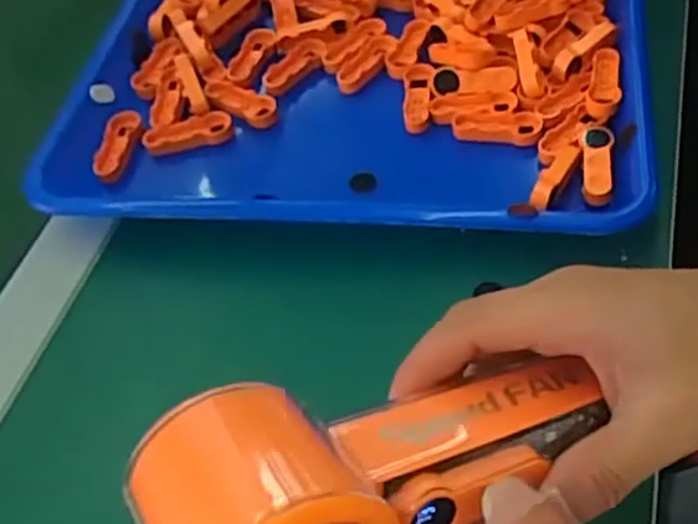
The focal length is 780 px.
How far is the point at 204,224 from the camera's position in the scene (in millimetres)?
412

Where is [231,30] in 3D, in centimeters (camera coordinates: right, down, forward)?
(-7.3, -14.8, 52.5)

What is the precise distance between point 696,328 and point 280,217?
0.230 m

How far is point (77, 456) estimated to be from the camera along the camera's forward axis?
36.6 cm

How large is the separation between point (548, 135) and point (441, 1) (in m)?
0.134

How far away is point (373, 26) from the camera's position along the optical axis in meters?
0.512

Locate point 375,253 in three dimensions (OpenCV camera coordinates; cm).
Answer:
(1.4, -0.4, 39.8)

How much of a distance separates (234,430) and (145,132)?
306 millimetres

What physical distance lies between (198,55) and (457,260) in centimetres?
22.0

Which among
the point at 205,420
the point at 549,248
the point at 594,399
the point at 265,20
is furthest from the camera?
the point at 265,20

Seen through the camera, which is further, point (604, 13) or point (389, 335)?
point (604, 13)

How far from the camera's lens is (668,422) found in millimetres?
219

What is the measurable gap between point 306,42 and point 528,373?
0.318 m

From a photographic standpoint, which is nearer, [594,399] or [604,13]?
[594,399]

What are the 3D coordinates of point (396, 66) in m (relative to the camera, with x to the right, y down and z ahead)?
(0.031, -0.120, 0.489)

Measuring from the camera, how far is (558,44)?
0.463 m

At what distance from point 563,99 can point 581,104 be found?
0.50 inches

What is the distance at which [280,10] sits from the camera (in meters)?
0.527

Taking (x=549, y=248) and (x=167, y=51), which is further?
(x=167, y=51)

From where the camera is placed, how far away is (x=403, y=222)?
1.279 feet

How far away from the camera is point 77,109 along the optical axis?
0.477 m

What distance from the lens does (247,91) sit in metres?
0.485

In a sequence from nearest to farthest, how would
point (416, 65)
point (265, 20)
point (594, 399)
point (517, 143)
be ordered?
point (594, 399)
point (517, 143)
point (416, 65)
point (265, 20)
